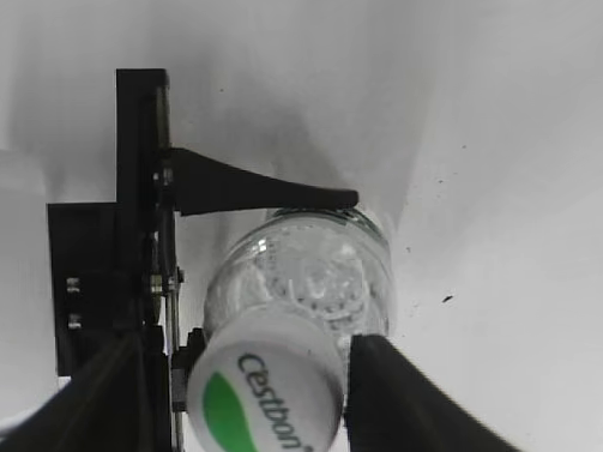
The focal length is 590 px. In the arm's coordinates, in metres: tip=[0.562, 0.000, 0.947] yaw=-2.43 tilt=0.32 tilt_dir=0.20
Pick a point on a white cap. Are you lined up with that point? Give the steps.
White cap: at (266, 390)
Where the gripper would land: (244, 380)
Error right in the picture ≈ 0.007 m
Error up in the picture ≈ 0.004 m
Picture right, in the arm's axes = (cos(yaw), sin(yaw)) = (cos(-2.43), sin(-2.43)) = (-0.757, -0.653)
Picture up, in the arm's axes = (-sin(yaw), cos(yaw)) = (0.653, -0.757)
Move = error right · picture right + error up · picture up = 0.007 · (-0.757, -0.653) + 0.004 · (0.653, -0.757) = (-0.003, -0.008) m
New position = tip + move = (0.562, 0.000) + (-0.003, -0.008) = (0.559, -0.008) m
Length of the move = √((-0.003)² + (-0.008)²) = 0.009 m
Lined up (within 0.02 m)? 0.009 < 0.02, so yes
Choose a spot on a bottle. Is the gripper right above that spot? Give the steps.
Bottle: at (303, 285)
Where the gripper would land: (244, 380)
Error right in the picture ≈ 0.005 m
Error up in the picture ≈ 0.006 m
Picture right, in the arm's axes = (cos(yaw), sin(yaw)) = (cos(-2.43), sin(-2.43)) = (-0.757, -0.653)
Picture up, in the arm's axes = (-sin(yaw), cos(yaw)) = (0.653, -0.757)
Move = error right · picture right + error up · picture up = 0.005 · (-0.757, -0.653) + 0.006 · (0.653, -0.757) = (0.000, -0.008) m
New position = tip + move = (0.562, 0.000) + (0.000, -0.008) = (0.562, -0.008) m
Length of the move = √(0.000² + (-0.008)²) = 0.008 m
Lined up (within 0.02 m)? 0.008 < 0.02, so yes
